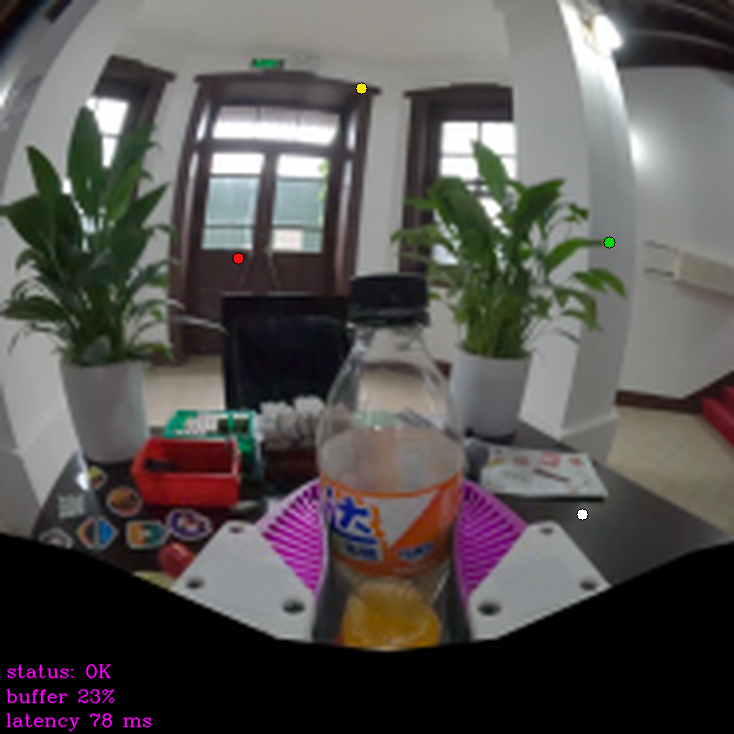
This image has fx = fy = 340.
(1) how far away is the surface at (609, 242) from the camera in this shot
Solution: 40.9 inches
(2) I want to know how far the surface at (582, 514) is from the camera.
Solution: 15.0 inches
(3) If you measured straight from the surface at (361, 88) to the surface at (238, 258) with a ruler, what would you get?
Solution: 85.4 inches
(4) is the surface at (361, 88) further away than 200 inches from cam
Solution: nope
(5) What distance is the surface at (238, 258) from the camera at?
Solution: 127.1 inches
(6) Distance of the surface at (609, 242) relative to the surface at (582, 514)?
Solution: 45.5 inches
